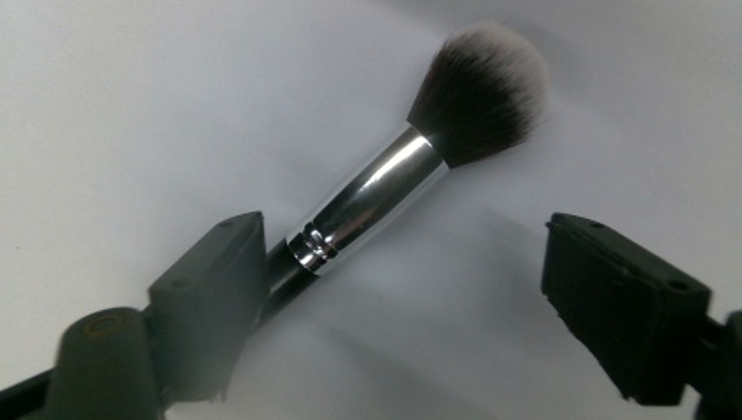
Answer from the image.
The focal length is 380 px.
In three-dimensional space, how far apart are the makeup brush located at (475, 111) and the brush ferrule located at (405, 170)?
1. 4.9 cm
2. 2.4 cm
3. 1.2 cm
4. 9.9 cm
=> 2
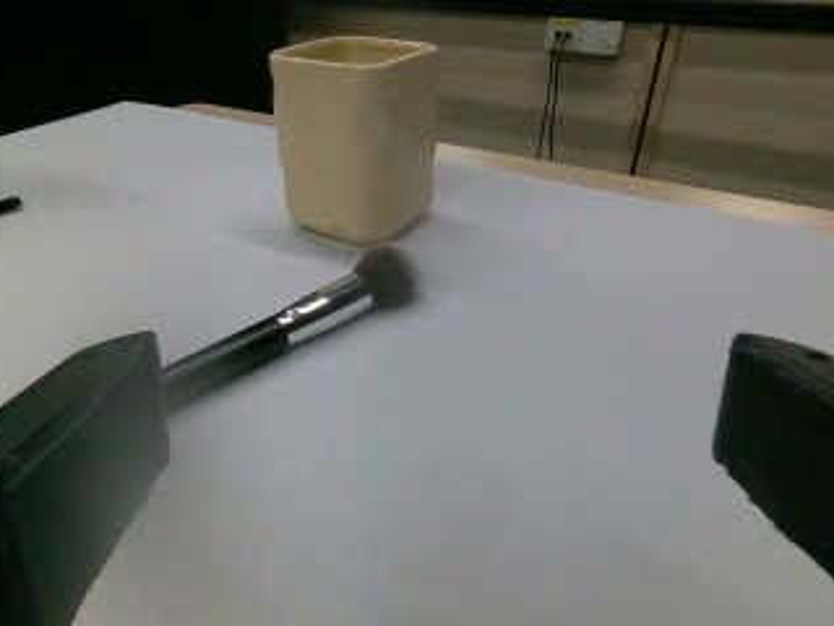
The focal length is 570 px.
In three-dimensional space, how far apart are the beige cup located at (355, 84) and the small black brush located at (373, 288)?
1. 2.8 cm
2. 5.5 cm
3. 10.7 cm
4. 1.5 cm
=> 3
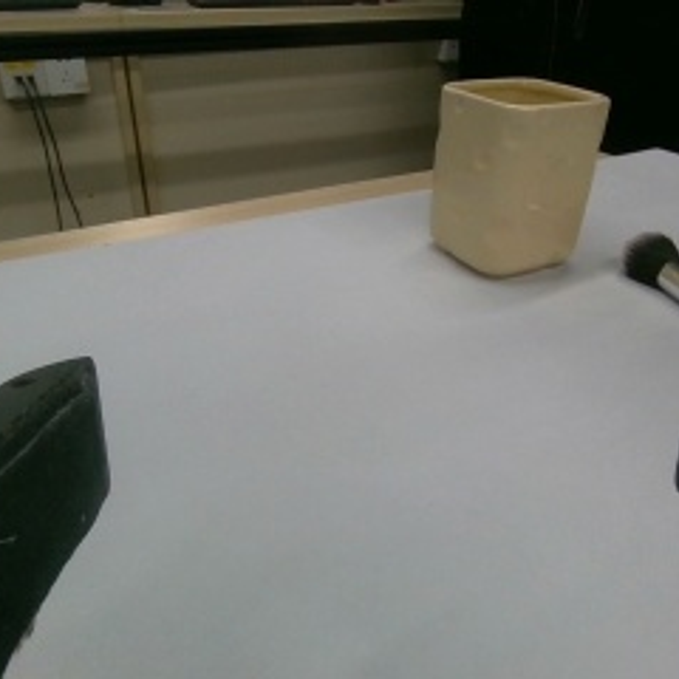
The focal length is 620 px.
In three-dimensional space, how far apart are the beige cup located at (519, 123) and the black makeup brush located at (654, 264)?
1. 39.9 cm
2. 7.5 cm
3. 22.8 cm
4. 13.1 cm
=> 4
